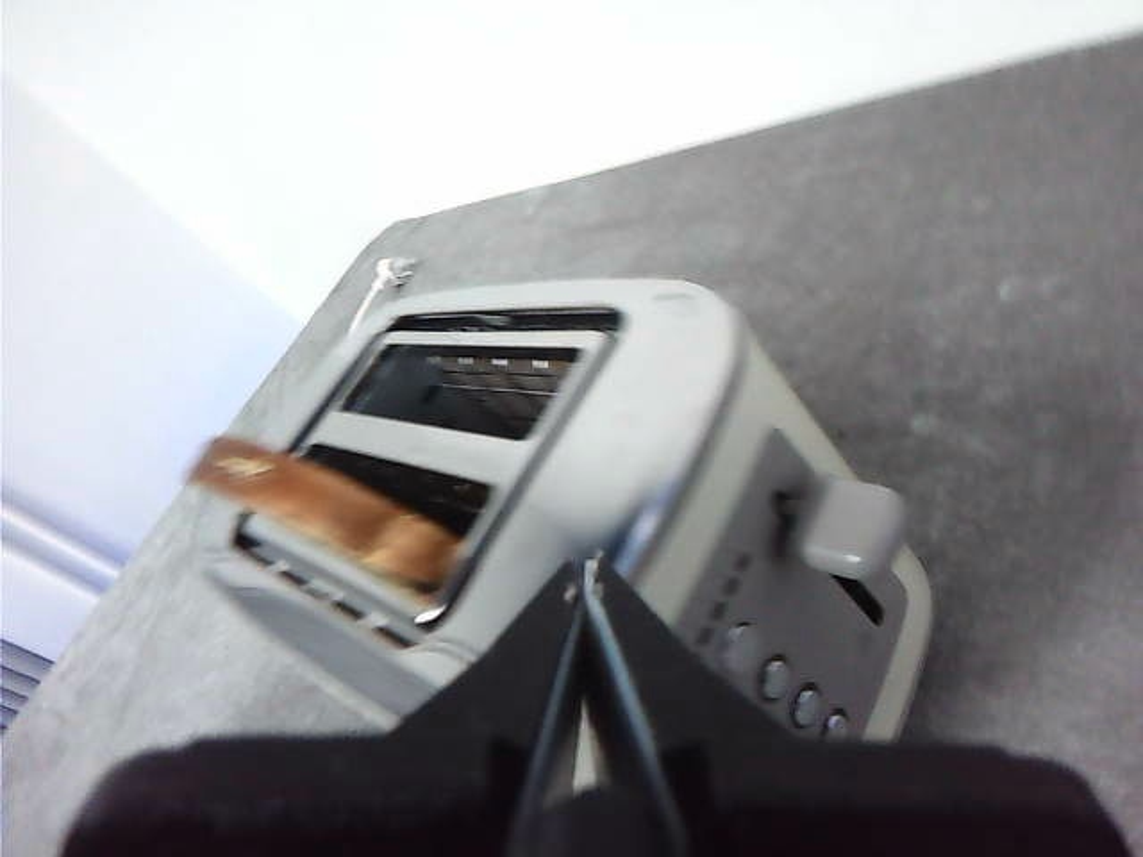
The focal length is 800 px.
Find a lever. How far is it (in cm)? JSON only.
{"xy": [849, 527], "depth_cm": 21.1}
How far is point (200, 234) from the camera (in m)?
1.355
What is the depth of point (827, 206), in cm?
52.4
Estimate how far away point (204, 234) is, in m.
1.354
